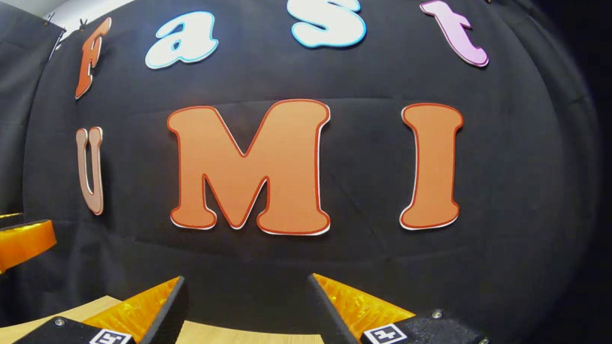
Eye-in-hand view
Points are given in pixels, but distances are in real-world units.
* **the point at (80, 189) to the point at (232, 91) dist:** 25.9 inches
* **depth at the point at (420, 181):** 20.5 inches
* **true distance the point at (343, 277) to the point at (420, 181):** 12.2 inches
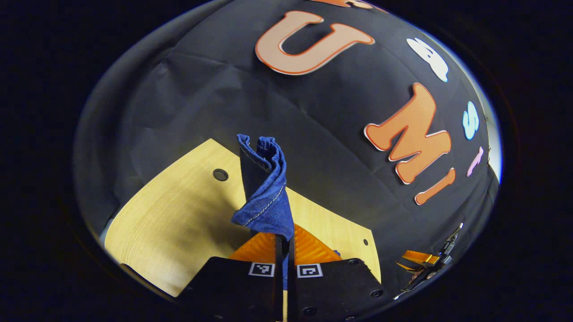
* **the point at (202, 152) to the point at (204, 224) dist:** 12.8 inches
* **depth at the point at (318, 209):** 26.6 inches
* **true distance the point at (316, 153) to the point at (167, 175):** 20.1 inches
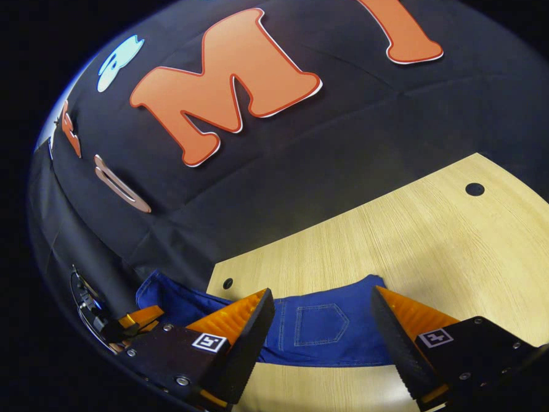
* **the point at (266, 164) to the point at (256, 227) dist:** 10.6 inches
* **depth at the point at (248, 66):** 11.6 inches
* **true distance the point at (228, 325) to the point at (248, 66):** 17.1 inches
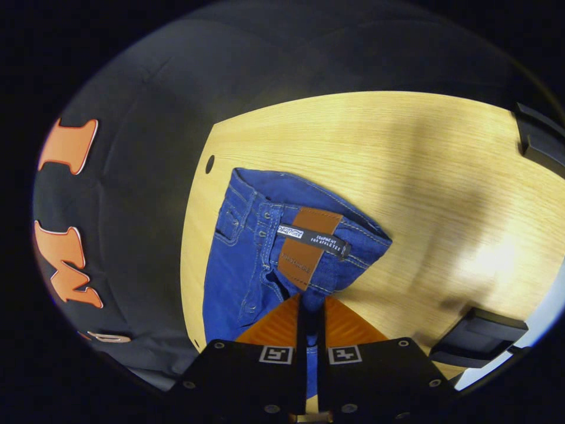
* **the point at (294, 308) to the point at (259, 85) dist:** 28.1 inches
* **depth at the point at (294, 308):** 4.4 inches
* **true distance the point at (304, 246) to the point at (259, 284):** 4.1 inches
